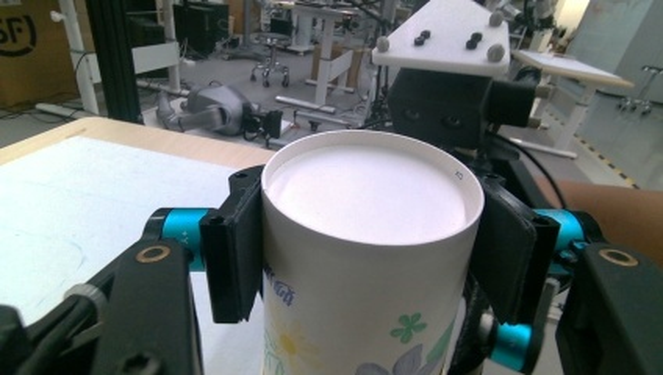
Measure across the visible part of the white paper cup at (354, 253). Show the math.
True span ~ 4.6 cm
Opposite edges: (265, 253), (469, 253)
Apparent span = 469 - 265 = 204 px
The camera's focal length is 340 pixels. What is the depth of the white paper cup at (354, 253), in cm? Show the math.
Depth = focal length * true span / apparent span = 340 * 4.6 / 204 = 7.7 cm
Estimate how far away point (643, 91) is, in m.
3.706
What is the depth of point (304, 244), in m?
0.068
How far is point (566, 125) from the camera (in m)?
2.590
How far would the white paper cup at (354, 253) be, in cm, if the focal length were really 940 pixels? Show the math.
Depth = focal length * true span / apparent span = 940 * 4.6 / 204 = 21.2 cm
